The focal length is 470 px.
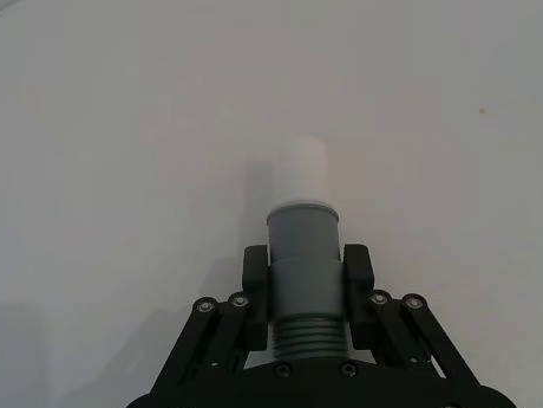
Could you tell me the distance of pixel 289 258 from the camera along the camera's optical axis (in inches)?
6.03

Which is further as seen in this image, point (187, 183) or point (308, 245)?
point (187, 183)

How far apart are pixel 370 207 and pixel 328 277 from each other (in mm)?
40

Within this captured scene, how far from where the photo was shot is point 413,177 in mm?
179

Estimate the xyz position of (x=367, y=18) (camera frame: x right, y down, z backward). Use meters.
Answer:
(0.046, -0.088, -0.221)

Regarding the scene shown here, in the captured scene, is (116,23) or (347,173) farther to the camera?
(116,23)

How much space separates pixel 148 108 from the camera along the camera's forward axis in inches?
8.55

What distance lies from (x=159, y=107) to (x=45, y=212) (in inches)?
2.67

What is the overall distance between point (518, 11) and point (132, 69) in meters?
0.18

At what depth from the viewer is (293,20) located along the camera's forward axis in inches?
8.96

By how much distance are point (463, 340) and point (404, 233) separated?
42 mm

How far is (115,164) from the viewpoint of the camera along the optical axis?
0.21 m

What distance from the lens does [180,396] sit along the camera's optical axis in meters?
0.10

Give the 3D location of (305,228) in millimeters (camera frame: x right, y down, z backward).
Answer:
(12, 9, -160)

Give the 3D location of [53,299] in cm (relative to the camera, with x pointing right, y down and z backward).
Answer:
(-8.5, 3.7, -18.3)

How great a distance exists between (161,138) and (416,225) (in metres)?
0.12

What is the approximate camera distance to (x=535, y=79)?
7.54 inches

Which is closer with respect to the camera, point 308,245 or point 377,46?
point 308,245

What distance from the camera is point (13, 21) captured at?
254mm

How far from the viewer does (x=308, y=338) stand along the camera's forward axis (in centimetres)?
14.0

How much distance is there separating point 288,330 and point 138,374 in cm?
6.1
